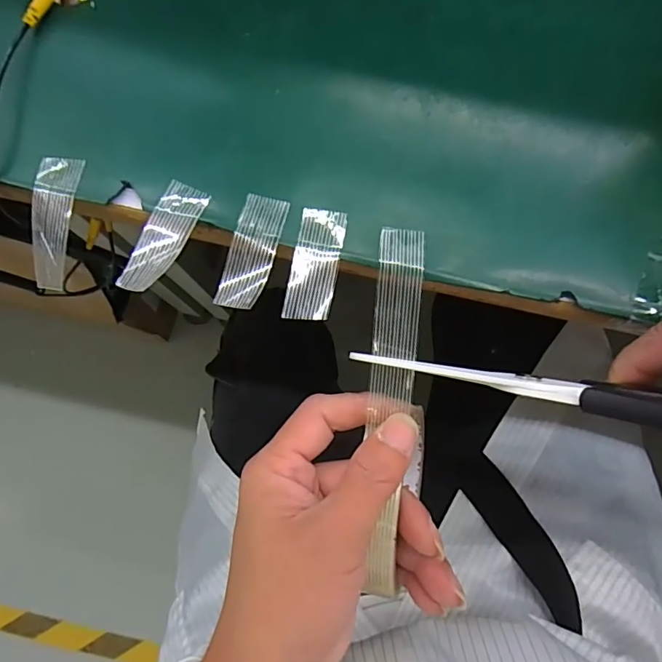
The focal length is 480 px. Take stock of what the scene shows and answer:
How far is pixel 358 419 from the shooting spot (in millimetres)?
225

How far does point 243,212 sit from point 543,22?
17.6cm

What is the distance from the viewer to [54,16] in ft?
0.781

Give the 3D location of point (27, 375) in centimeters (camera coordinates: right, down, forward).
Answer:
(-61.9, 9.1, 97.7)

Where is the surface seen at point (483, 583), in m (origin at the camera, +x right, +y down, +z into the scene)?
(0.098, 0.161, 0.307)

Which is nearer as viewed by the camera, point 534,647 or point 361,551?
point 361,551

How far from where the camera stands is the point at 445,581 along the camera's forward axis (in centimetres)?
20.2

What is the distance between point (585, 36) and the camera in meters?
0.234

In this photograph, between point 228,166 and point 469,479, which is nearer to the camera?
point 228,166

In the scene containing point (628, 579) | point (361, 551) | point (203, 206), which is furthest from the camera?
point (628, 579)

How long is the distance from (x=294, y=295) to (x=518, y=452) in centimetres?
25.2

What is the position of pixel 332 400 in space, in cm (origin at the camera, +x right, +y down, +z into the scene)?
(0.1, 3.3, 22.5)

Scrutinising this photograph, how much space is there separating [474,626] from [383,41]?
30.3 centimetres

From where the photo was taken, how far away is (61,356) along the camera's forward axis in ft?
3.204

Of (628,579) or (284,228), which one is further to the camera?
(628,579)

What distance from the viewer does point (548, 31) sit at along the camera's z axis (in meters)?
0.235

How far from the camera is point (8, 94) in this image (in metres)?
0.225

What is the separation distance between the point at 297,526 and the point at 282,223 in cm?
12.9

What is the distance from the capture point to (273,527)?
192mm

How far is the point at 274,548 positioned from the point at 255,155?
174 mm

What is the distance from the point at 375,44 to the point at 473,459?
0.289 meters

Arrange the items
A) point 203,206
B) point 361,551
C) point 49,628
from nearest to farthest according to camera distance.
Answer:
point 361,551 → point 203,206 → point 49,628

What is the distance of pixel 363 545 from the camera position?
0.618 ft
